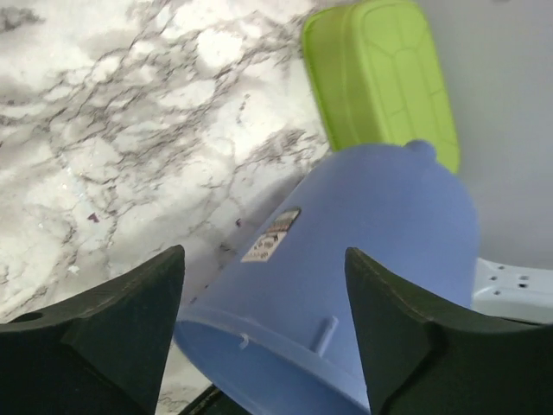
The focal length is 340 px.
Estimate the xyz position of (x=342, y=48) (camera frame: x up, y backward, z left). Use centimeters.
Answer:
(21.8, -45.1, -8.5)

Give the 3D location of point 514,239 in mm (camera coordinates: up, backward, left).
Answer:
(-55, -674, -473)

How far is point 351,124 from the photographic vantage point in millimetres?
484

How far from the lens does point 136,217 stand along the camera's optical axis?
0.32 m

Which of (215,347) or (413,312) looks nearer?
(413,312)

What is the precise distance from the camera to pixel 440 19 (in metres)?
0.60

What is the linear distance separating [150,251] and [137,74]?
6.82 inches

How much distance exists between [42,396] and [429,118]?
23.78 inches

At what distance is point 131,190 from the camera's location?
320mm

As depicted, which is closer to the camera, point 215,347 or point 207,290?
point 207,290

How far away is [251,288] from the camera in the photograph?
23.0cm

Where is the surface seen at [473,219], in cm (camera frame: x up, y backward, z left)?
(-0.7, -32.0, -18.5)

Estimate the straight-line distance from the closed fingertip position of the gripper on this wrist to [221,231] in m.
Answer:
0.24

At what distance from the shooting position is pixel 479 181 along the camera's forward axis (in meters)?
0.67

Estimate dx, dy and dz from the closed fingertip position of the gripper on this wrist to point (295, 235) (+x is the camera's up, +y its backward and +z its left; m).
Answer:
(0.000, -0.114, -0.019)

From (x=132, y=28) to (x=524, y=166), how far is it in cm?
65.9

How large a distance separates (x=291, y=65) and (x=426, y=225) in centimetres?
30.6

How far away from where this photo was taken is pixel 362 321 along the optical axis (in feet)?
0.39

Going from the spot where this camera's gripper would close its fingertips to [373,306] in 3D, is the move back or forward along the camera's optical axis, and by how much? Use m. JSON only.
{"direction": "back", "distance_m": 0.044}

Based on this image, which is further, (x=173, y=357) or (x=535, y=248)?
(x=535, y=248)

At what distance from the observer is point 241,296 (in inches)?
8.92

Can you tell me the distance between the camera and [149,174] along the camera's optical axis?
33.2 centimetres

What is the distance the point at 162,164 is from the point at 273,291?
0.19m

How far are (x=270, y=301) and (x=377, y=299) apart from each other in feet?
0.41

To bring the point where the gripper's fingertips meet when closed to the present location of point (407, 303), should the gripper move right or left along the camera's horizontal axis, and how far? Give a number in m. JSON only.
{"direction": "right", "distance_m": 0.039}

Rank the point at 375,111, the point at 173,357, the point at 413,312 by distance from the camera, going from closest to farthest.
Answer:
the point at 413,312, the point at 173,357, the point at 375,111

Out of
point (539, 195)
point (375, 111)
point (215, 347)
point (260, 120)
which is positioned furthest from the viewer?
point (539, 195)
